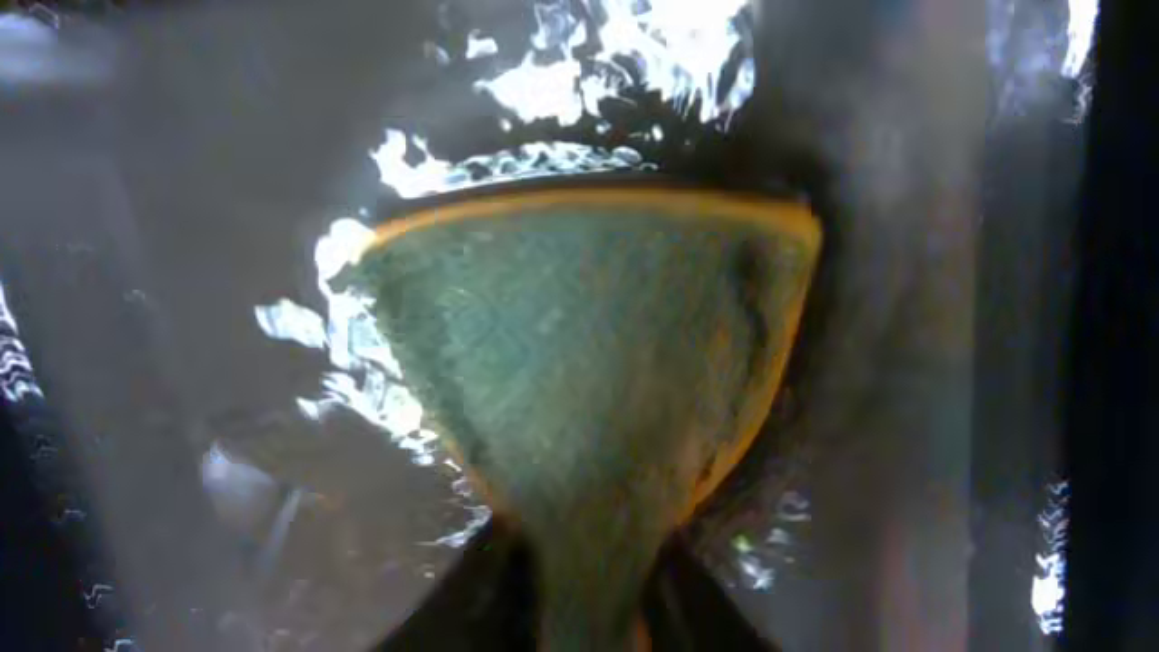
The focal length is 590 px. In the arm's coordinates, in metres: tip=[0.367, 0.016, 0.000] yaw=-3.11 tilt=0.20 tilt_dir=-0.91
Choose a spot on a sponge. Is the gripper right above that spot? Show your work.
Sponge: at (580, 345)
Spot straight below the gripper: (573, 539)
Offset right in the image ≈ 0.001 m
Offset up in the image ≈ 0.034 m
Image right, in the arm's axes = (cos(yaw), sin(yaw)) = (cos(-3.11), sin(-3.11)) = (-1.000, -0.032)
Image up, in the arm's axes = (-sin(yaw), cos(yaw)) = (0.032, -1.000)
Move = offset right * image right + offset up * image up = 0.001 * (-1.000, -0.032) + 0.034 * (0.032, -1.000) = (0.000, -0.034) m
Goal = tip + move = (0.367, 0.016) + (0.000, -0.034) = (0.367, -0.018) m
Distance to move = sqrt(0.000^2 + (-0.034)^2) = 0.034 m
Lined up (within 0.02 m)? 0.034 >= 0.02, so no
